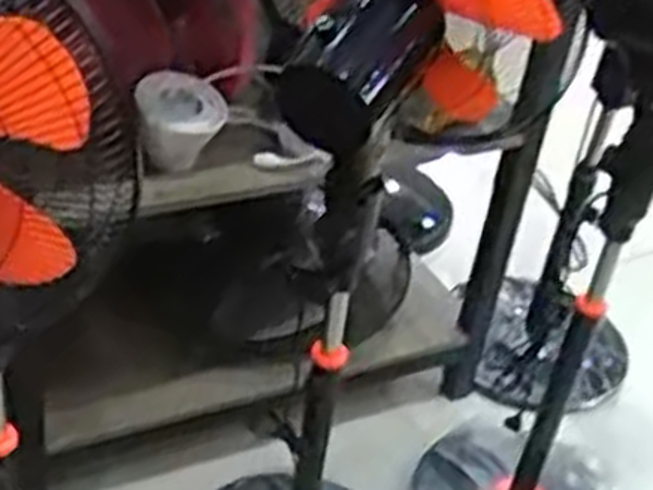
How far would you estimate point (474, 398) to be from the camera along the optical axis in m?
2.03

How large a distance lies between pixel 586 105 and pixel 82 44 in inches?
52.07

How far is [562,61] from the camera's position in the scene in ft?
5.07

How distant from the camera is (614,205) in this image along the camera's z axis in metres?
1.49

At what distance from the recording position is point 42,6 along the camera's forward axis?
79.0 centimetres

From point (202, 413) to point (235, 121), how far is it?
0.42 metres

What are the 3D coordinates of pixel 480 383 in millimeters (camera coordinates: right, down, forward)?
(279, 252, 2013)

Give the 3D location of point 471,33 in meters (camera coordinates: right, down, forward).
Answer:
(0.200, -0.289, 1.590)

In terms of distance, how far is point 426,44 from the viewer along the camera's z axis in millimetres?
1186

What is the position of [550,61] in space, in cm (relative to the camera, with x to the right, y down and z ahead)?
(30.6, -24.7, 157.1)

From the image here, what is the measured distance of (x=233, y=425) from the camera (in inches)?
58.16

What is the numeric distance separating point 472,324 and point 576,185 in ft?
0.98

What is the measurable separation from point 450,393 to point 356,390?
7.16 inches

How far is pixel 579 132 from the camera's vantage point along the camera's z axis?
201.0 cm

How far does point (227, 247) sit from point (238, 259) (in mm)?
28

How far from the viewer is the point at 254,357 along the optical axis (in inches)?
63.14

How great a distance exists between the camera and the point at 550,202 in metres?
2.06
